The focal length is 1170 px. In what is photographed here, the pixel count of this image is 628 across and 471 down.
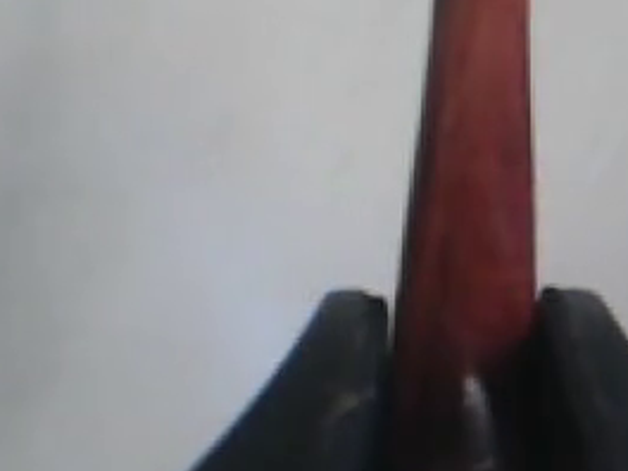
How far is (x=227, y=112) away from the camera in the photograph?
0.966ft

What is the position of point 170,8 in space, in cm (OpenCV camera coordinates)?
(-3.1, -4.9, 25.7)

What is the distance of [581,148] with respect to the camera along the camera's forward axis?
1.367 ft

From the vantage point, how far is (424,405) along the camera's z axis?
106mm

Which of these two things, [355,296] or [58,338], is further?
[58,338]

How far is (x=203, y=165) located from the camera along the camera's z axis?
1.005 feet

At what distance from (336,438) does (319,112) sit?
0.752ft

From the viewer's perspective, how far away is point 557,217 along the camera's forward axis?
1.486ft

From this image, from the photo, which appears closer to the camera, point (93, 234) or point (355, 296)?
point (355, 296)

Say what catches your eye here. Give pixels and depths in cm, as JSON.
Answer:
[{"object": "reddish-brown spoon", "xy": [486, 17], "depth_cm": 10.0}]

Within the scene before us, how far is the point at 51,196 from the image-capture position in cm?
28.8

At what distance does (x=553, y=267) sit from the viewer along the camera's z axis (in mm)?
488

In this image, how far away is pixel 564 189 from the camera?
436 mm

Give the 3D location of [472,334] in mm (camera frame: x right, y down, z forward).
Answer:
(14, 9, 105)

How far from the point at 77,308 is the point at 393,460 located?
0.230 m

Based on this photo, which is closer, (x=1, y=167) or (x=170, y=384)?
(x=1, y=167)

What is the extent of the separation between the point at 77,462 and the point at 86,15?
0.613ft

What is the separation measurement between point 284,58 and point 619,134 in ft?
0.596
